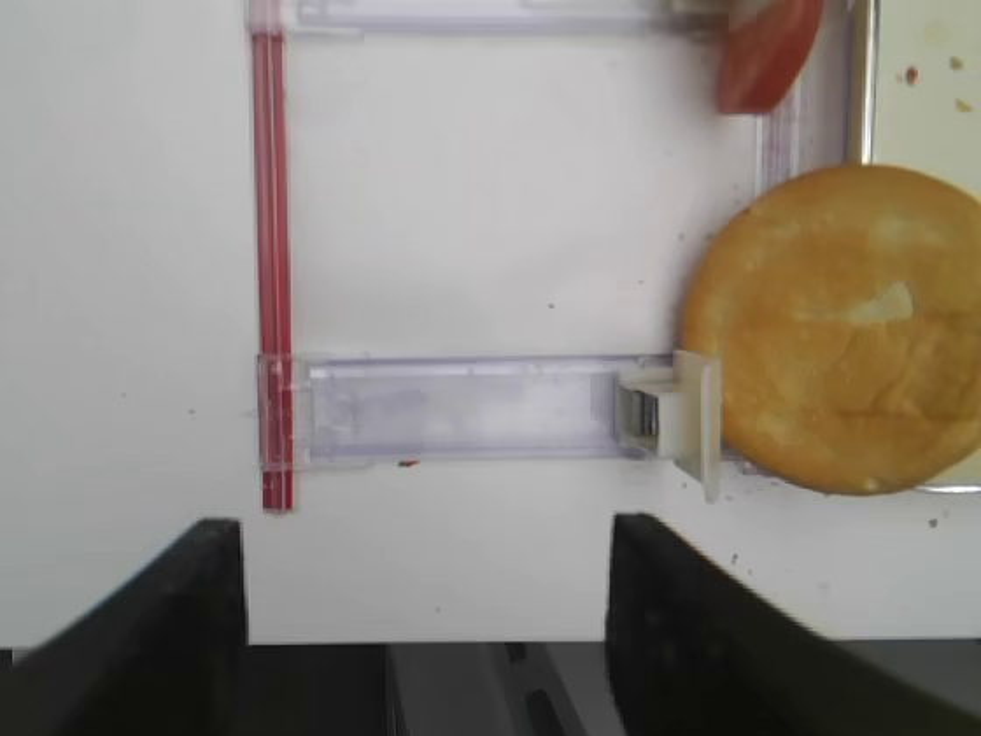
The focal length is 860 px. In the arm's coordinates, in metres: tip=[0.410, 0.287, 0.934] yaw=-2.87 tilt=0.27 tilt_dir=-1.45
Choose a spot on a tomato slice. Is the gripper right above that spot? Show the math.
Tomato slice: pixel (773, 34)
Spot straight below the gripper: (400, 408)
Offset right in the image: about 0.102 m
Offset up in the image: about 0.108 m
Image right, in the arm's axes = (cos(yaw), sin(yaw)) = (cos(-2.87), sin(-2.87)) = (-0.963, -0.268)
Image up, in the arm's axes = (-sin(yaw), cos(yaw)) = (0.268, -0.963)
Move = offset right * image right + offset up * image up = 0.102 * (-0.963, -0.268) + 0.108 * (0.268, -0.963) = (-0.069, -0.131) m
Target = tip + move = (0.410, 0.287) + (-0.069, -0.131) = (0.341, 0.156) m
Length of the move = sqrt((-0.069)^2 + (-0.131)^2) = 0.148 m
Lined up (within 0.02 m)? 0.148 >= 0.02, so no
